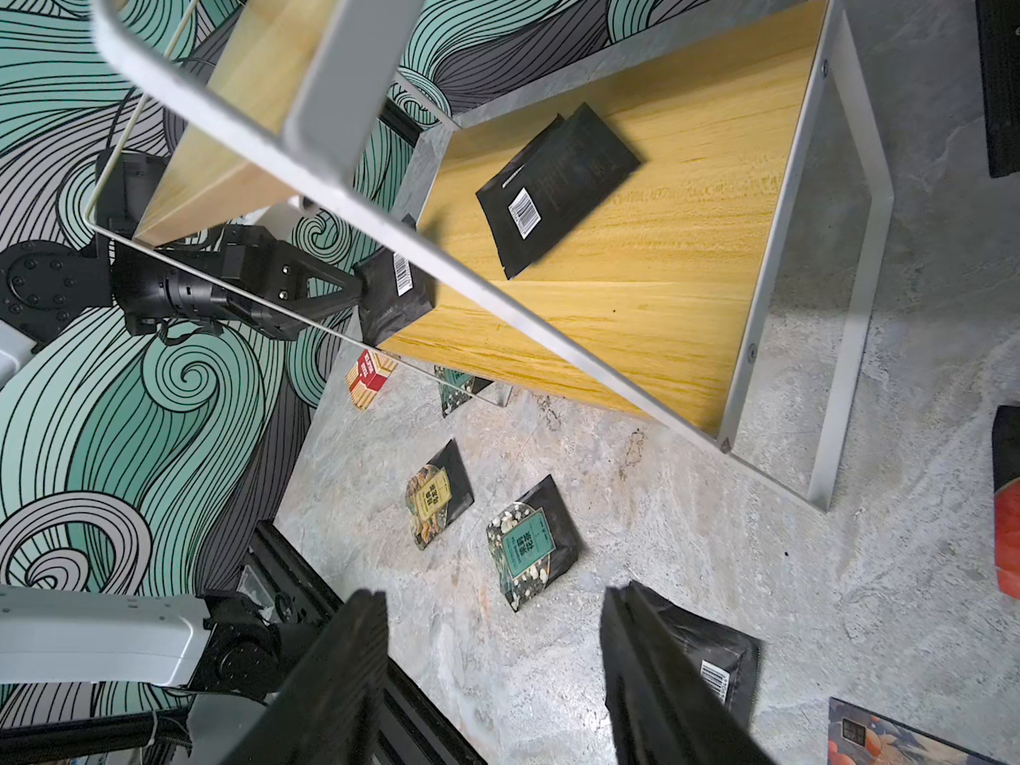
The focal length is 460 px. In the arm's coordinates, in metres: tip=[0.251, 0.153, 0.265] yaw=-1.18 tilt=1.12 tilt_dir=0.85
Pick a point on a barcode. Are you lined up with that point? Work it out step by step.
Barcode: at (525, 215)
Spot straight below the gripper: (792, 609)
Error right in the picture ≈ -0.057 m
Error up in the picture ≈ 0.201 m
Picture right, in the arm's axes = (cos(yaw), sin(yaw)) = (cos(-1.18), sin(-1.18)) = (0.381, -0.925)
Picture up, in the arm's axes = (-sin(yaw), cos(yaw)) = (0.925, 0.381)
Move = error right × picture right + error up × picture up = -0.057 × (0.381, -0.925) + 0.201 × (0.925, 0.381) = (0.164, 0.129) m
Goal = tip + move = (0.251, 0.153) + (0.164, 0.129) = (0.415, 0.282) m
Distance to move = √(0.164² + 0.129²) = 0.209 m
Lined up (within 0.02 m)? 0.209 ≥ 0.02, so no
